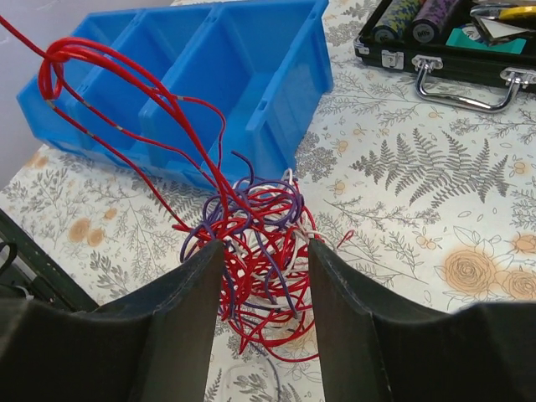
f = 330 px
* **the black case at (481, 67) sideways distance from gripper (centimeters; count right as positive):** +23.5
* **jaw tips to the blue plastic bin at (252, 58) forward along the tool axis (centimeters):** 40.8
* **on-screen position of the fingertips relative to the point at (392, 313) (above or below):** above
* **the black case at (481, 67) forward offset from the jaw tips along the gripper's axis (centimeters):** 26.7
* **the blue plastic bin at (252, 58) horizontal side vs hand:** left
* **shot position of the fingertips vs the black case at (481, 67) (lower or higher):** lower
